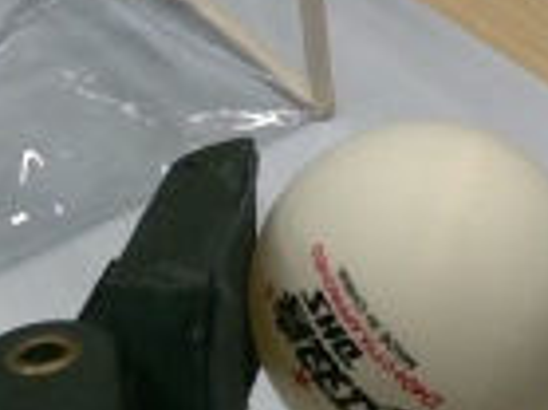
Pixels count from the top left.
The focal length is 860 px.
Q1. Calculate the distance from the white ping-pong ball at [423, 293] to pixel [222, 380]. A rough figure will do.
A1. I get 2 centimeters.

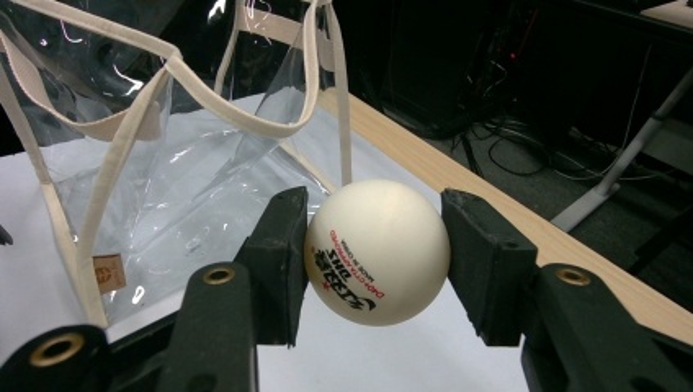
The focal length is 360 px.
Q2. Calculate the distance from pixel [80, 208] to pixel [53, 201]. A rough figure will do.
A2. I get 3 centimeters.

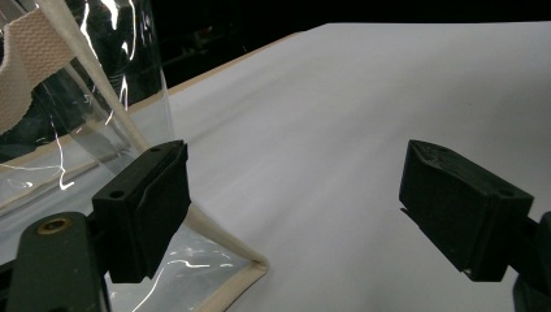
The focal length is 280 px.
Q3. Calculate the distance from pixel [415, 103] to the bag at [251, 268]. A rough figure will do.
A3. I get 25 centimeters.

